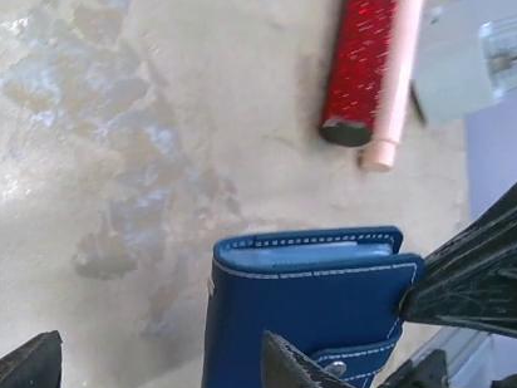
Looking at the frame, which way is the card holder at (324,290) from the red glitter microphone at (367,28), up or down? Return JSON.
Answer:
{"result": "down"}
Is the gripper situated to the left of the red glitter microphone at (367,28)? Return JSON.
Answer:
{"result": true}
gripper too close to the card holder at (324,290). which way should it move sideways, left or right? Return JSON.
Answer:
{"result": "left"}
With the camera as the reference point, is the card holder at (324,290) closer or farther than the red glitter microphone at (367,28)? Return JSON.
Answer:
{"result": "closer"}
